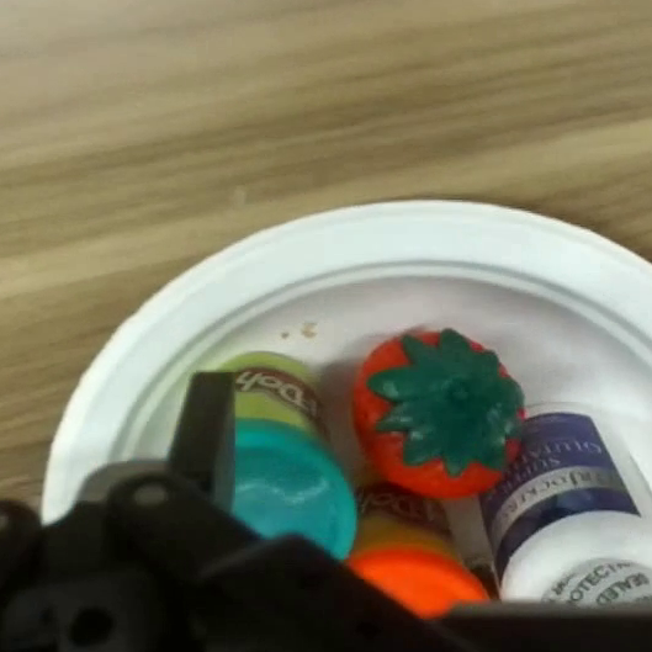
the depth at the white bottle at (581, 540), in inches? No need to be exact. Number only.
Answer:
8
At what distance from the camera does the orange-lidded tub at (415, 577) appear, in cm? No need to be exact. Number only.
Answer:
23
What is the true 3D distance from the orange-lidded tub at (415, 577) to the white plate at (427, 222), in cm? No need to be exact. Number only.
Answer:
9
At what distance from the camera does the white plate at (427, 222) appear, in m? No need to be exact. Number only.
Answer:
0.23
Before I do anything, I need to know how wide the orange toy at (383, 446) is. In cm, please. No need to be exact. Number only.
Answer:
4
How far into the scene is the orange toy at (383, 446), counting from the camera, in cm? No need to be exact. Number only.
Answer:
23
